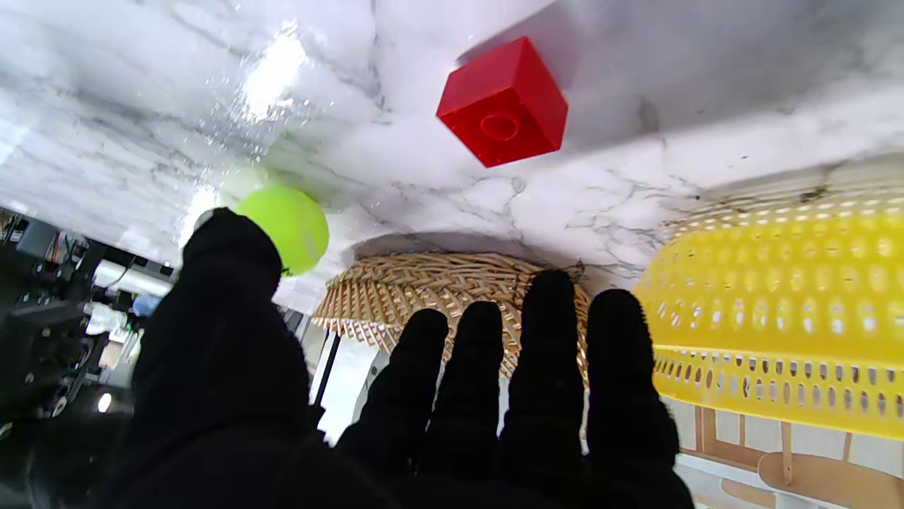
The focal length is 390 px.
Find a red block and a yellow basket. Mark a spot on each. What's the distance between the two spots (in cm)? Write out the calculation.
Red block: pixel (503, 107), depth ≈ 12.5 cm
Yellow basket: pixel (770, 287), depth ≈ 14.3 cm
Difference across the image ≈ 11.9 cm
Depth difference = 14.3 − 12.5 = 1.8 cm
Distance = √(difference across the image² + depth difference²) = √(11.9² + 1.8²) = 12.0 cm
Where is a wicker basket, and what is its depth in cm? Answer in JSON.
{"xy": [400, 283], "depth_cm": 29.1}
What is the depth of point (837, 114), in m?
0.117
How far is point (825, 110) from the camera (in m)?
0.117
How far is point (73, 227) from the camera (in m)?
0.696
